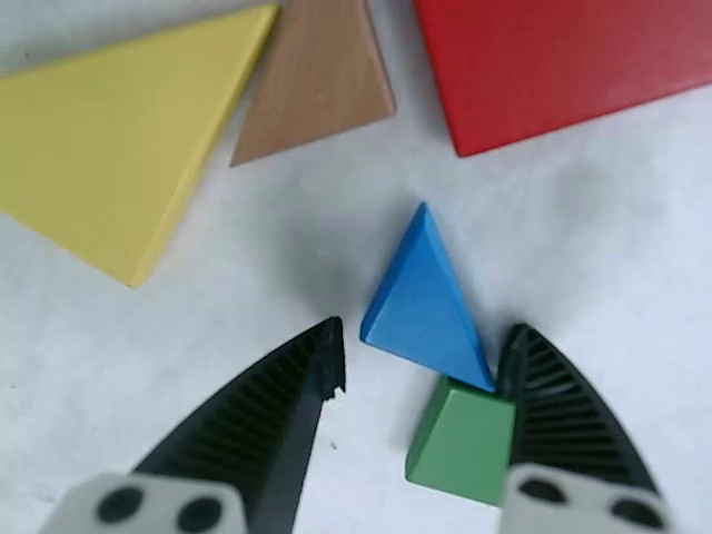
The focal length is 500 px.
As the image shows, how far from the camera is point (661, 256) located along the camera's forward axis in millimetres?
116

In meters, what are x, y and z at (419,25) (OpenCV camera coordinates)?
(0.014, -0.046, 0.100)

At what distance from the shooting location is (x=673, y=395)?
134mm

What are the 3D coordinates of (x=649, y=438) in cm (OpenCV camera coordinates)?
(8.4, 5.0, 14.2)

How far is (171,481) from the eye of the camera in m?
0.077

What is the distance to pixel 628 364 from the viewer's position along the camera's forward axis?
0.130 metres

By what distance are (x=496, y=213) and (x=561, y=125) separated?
25 mm

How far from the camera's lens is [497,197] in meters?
0.112

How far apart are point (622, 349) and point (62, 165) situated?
0.458ft

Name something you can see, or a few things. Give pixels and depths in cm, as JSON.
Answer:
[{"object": "yellow triangle", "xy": [121, 134], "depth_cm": 10.7}, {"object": "plain wooden triangle", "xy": [317, 83], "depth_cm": 9.9}, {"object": "red triangle", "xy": [556, 67], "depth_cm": 9.1}, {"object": "small blue triangle", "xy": [428, 300], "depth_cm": 12.1}]

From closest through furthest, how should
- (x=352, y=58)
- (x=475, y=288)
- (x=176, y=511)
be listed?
1. (x=176, y=511)
2. (x=352, y=58)
3. (x=475, y=288)

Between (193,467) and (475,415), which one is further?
(475,415)

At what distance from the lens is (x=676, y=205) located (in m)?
0.111

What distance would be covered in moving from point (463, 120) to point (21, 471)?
0.174 meters

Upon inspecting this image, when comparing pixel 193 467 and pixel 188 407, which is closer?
pixel 193 467

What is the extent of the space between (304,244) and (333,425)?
0.196 feet

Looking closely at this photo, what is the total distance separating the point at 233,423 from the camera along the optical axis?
9.4cm

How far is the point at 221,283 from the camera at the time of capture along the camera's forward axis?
127 millimetres
